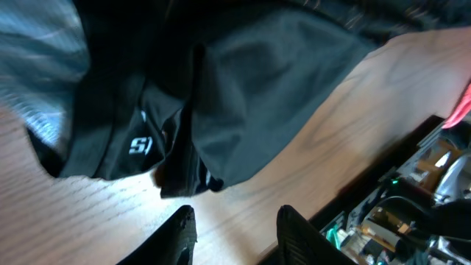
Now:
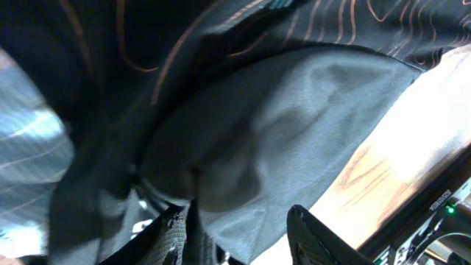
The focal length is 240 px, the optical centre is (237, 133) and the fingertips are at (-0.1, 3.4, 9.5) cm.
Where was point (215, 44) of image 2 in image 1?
out of view
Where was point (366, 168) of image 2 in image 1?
[327, 133]
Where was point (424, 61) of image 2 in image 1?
[373, 38]
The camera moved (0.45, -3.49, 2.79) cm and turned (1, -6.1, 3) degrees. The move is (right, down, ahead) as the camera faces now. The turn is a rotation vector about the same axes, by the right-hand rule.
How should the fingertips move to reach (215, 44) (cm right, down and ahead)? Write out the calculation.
Match in image 1: out of view, so can't triangulate
Estimated depth ≈ 9.4 cm
Right of the camera = (x - centre x) * depth / focal length = (215 - 237) * 9.4 / 240 = -0.9 cm
Down from the camera = (y - centre y) * depth / focal length = (44 - 133) * 9.4 / 240 = -3.5 cm
Offset = (right, down, depth) - fingertips = (-0.9, -3.5, 9.4) - (-0.1, 3.4, 9.5) = (-0.8, -6.9, -0.1) cm
Is that point where the fingertips would close? no
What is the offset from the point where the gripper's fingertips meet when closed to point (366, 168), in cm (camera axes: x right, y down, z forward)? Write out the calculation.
Match in image 1: (327, 133)
Lens distortion: small
With the camera's turn undone = (327, 133) rotated by (-1, 6.1, -3) degrees = (357, 132)
Shift in y = 132 - 168 = -36 px
Pixels from centre = 132 - 133 = -1 px
Depth = (focal length * move down - pixels from centre * move ahead) / shift = (240 * (-3.49) - (-1) * 2.79) / (-36) = (-837.6 - (-2.79)) / (-36) = -834.81 / (-36) = 23.2 cm
Right of the camera = (x - centre x) * depth / focal length = (366 - 237) * 23.2 / 240 = 12.5 cm
Down from the camera = (y - centre y) * depth / focal length = (168 - 133) * 23.2 / 240 = 3.4 cm
Offset = (right, down, depth) - fingertips = (12.5, 3.4, 23.2) - (-0.1, 3.4, 9.5) = (12.6, 0.0, 13.7) cm
Is that point where the fingertips would close? no
